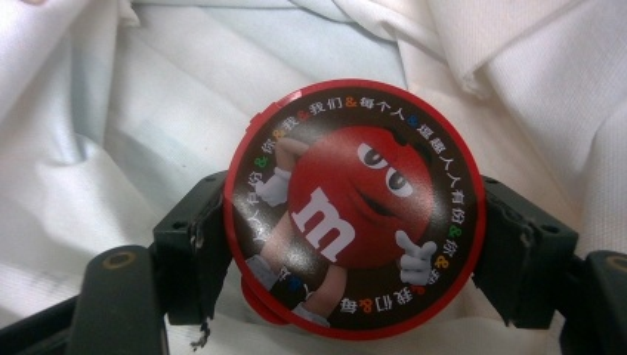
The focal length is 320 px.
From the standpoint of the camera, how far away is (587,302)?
0.059 metres

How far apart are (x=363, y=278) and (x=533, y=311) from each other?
0.037 meters

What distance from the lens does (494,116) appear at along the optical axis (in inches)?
5.94

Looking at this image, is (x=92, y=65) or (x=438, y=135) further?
(x=92, y=65)

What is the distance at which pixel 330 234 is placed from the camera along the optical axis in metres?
0.082

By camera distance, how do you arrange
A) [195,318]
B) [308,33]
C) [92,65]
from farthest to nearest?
[308,33] → [92,65] → [195,318]

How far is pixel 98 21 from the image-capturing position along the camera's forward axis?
14.0 centimetres

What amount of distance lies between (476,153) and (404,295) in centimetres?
10.3

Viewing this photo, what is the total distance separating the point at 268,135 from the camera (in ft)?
0.276

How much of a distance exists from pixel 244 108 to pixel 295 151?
9.3 centimetres

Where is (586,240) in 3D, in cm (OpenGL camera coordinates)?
(8.1, -1.9, -9.5)

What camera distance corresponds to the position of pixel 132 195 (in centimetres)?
12.8

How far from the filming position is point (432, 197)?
3.23 inches

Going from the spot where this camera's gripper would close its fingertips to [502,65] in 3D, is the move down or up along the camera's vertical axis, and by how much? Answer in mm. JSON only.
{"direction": "up", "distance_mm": 46}

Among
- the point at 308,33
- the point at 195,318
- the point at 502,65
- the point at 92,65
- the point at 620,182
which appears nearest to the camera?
the point at 195,318

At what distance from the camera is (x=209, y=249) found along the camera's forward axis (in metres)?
0.075

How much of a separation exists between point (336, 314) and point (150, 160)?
12.4 centimetres

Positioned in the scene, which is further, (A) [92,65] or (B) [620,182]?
(A) [92,65]

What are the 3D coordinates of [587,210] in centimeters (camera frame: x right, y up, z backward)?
(8.3, -1.0, -9.6)

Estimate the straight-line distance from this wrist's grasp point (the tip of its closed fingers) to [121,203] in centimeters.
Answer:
8.2

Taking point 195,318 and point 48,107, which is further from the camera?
point 48,107

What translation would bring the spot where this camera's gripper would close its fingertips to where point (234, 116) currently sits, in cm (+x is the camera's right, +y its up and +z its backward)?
(-4.9, 3.8, -5.3)

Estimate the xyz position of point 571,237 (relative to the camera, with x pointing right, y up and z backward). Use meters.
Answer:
(0.052, -0.012, -0.064)

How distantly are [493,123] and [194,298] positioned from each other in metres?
0.147

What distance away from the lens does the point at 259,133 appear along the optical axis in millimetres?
84

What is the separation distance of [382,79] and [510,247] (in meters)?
0.122

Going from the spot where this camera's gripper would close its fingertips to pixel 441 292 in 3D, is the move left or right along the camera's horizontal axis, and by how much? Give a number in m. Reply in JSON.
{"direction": "right", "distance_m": 0.023}
